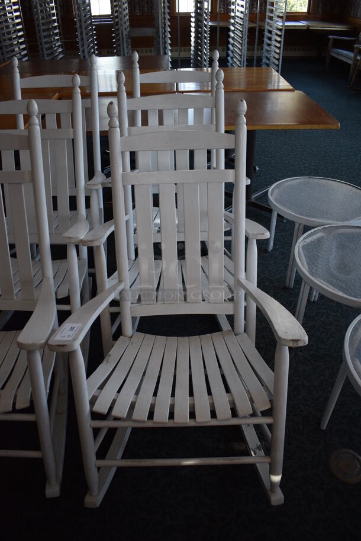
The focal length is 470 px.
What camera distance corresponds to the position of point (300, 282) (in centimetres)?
260

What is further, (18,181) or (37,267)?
(37,267)

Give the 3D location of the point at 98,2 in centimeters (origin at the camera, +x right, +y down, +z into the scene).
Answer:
(-160, -522, 923)

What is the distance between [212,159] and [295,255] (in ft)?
2.23

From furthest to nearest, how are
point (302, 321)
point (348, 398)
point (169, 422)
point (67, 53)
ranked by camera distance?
point (67, 53) > point (302, 321) > point (348, 398) > point (169, 422)

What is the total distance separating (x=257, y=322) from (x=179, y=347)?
826 millimetres

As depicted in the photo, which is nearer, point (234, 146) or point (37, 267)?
point (234, 146)

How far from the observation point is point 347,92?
6.90 metres

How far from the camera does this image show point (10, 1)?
18.2ft

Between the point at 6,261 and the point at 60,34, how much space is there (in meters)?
8.94

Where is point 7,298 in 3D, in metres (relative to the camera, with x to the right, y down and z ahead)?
(-0.58, 0.09, 1.58)

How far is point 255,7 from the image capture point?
30.5 ft

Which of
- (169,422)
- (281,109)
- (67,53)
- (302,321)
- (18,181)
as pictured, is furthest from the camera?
(67,53)

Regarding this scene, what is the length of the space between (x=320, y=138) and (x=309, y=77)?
11.1 feet

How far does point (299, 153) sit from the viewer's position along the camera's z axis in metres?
4.67

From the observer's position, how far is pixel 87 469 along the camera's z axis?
1.37 metres

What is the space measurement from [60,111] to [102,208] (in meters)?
0.46

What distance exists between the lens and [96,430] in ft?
5.74

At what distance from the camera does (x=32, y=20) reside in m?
8.91

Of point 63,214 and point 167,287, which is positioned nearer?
point 167,287

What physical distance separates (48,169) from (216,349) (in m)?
1.02

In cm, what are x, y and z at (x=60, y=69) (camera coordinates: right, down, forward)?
(-96, -161, 379)

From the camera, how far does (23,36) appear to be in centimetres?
621
